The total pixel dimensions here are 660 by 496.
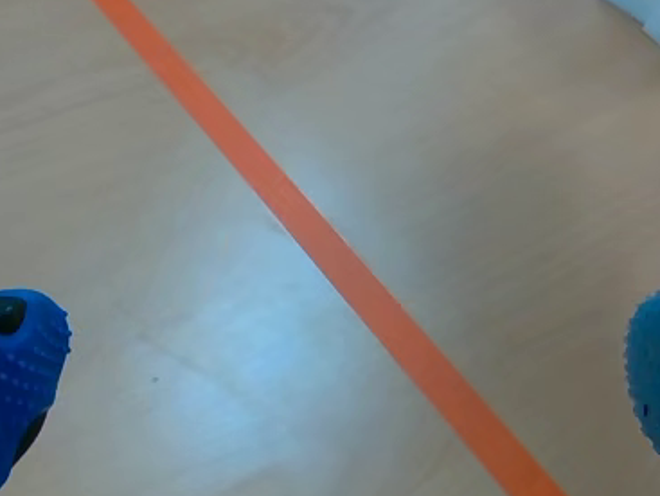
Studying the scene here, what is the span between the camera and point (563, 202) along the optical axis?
0.358 metres

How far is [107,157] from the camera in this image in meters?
0.340

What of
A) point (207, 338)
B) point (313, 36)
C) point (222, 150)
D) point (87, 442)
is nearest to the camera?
point (87, 442)

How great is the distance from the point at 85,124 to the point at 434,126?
0.178m

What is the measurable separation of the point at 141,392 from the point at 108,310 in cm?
4.1

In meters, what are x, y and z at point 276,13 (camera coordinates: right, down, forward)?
(-0.032, -0.135, 0.415)

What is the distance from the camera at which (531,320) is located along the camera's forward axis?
1.038 ft

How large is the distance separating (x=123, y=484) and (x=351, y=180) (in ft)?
0.581

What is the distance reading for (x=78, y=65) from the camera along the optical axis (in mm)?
373

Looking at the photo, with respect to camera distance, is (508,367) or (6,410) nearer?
(6,410)

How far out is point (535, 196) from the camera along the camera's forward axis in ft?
1.174

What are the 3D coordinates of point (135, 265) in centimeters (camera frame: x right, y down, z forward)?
(-8.6, 0.8, 30.7)

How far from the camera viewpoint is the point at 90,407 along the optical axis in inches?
10.55

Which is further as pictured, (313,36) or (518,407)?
(313,36)

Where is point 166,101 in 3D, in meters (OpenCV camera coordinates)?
(-0.085, -0.076, 0.366)

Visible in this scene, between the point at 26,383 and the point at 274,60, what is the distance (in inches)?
12.65

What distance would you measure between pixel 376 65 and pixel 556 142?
10.5cm

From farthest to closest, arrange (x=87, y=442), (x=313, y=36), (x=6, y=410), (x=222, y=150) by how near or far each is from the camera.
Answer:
(x=313, y=36)
(x=222, y=150)
(x=87, y=442)
(x=6, y=410)

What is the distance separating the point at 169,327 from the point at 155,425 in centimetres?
4.3

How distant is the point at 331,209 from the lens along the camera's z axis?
0.338m

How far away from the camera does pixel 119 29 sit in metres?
0.393

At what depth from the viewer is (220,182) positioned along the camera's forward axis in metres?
0.340

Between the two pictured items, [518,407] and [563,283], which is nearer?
[518,407]
